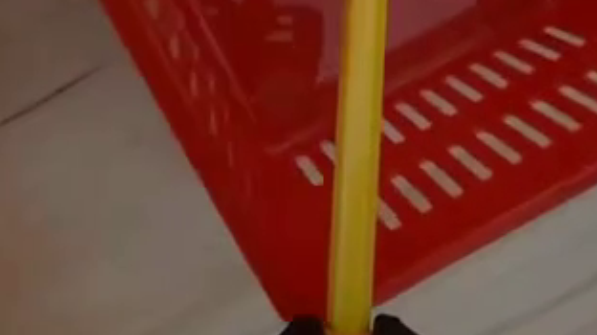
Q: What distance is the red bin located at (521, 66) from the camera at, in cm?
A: 14.8 cm
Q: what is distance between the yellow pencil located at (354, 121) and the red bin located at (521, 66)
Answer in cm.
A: 6.7 cm
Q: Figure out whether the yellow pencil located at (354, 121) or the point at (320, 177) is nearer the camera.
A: The yellow pencil located at (354, 121)
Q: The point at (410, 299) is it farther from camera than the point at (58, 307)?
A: Yes
